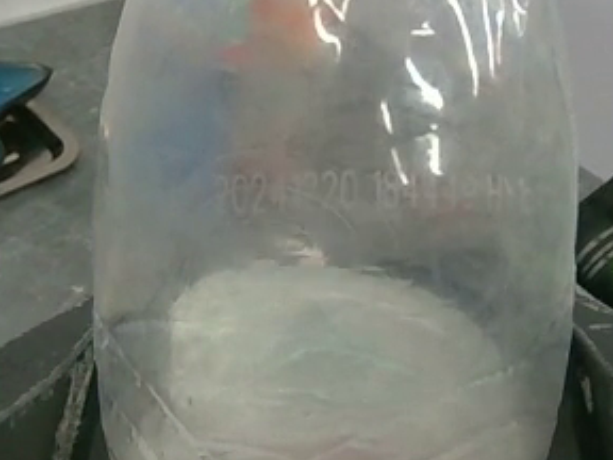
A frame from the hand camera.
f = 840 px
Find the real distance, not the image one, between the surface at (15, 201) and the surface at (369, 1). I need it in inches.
Around 24.9 inches
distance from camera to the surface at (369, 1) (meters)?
Around 0.072 meters
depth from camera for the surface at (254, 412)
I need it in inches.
Around 3.1 inches
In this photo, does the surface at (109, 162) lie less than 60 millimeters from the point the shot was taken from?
No
